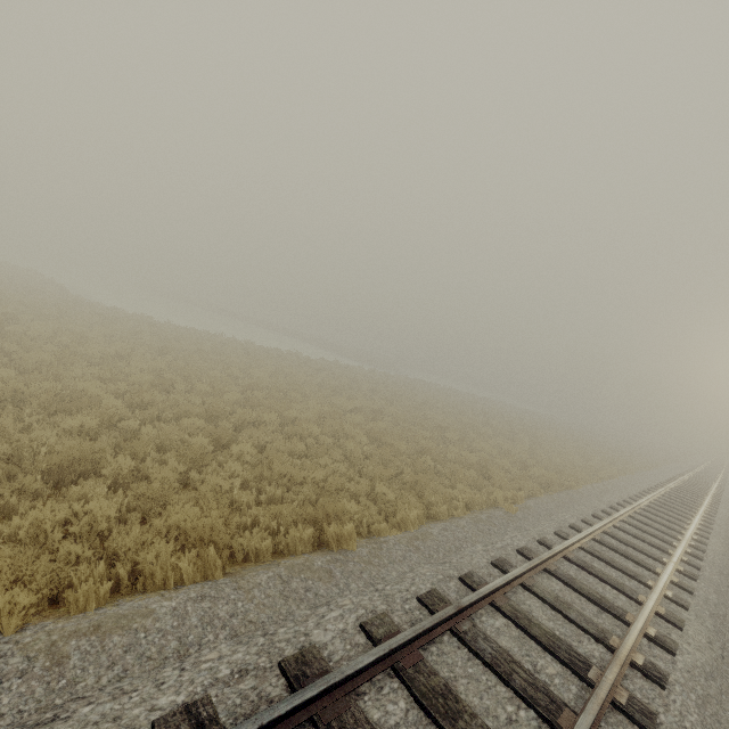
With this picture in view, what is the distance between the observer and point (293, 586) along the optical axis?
4.73 metres

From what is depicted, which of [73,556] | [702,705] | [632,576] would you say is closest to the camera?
[73,556]

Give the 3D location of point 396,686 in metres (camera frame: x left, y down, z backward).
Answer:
(-0.32, 3.20, -3.62)

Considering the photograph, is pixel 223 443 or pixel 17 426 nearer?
pixel 17 426

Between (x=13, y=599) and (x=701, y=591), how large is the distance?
1191 cm

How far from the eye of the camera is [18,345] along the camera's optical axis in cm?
1125

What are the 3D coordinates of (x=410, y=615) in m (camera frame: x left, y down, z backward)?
(-0.59, 3.19, -4.62)

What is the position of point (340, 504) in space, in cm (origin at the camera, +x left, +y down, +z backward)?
(50, 284, -742)

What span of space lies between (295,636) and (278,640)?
19cm

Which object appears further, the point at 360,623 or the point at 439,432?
the point at 439,432

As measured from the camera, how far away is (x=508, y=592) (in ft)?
18.9

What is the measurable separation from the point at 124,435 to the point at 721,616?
13.2 metres

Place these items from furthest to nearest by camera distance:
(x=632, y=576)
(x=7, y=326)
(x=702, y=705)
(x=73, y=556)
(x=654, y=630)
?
1. (x=7, y=326)
2. (x=632, y=576)
3. (x=654, y=630)
4. (x=702, y=705)
5. (x=73, y=556)

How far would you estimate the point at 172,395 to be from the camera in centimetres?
1123

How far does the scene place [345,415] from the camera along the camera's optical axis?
16641 millimetres

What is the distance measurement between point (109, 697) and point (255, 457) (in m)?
5.84

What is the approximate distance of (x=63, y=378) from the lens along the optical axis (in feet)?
33.6

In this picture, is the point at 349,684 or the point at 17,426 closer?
the point at 349,684

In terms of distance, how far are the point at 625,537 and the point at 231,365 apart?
17470 mm

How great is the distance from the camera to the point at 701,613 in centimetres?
701

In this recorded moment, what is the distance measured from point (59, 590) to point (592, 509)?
523 inches
